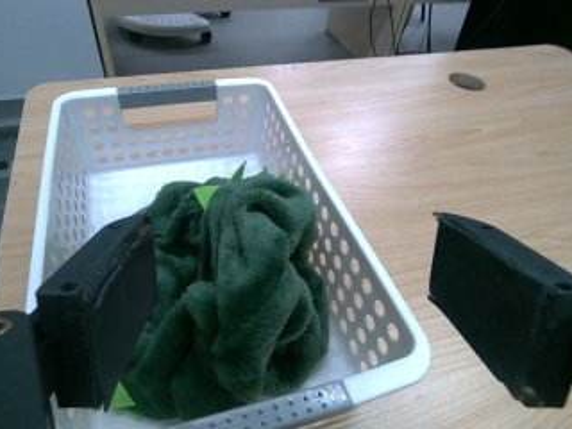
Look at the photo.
<question>State how much farther from the camera the point at x=444, y=102 is than the tabletop at x=501, y=161. Use centimeters. Digits only.</question>
<answer>7.2</answer>
<question>For this image, determine the depth of the white perforated plastic basket at x=58, y=197. Use centimeters. Digits only.</question>
<answer>22.7</answer>
<question>I'm wondering how far the crumpled dark green plush cloth at x=236, y=286 is from the white perforated plastic basket at x=58, y=197. Use centimeters. Digits only.</question>
<answer>13.7</answer>
<question>please estimate depth for the grey handle insert at x=167, y=93
Use centimeters. Digits only.</question>
<answer>30.6</answer>
<question>What's the depth of the crumpled dark green plush cloth at x=236, y=286 in this frame in centimeters? Digits only.</question>
<answer>17.1</answer>
<question>In terms of distance from the camera, does the point at x=537, y=344 exceed the point at x=329, y=208? Answer yes or no.</question>
<answer>no</answer>
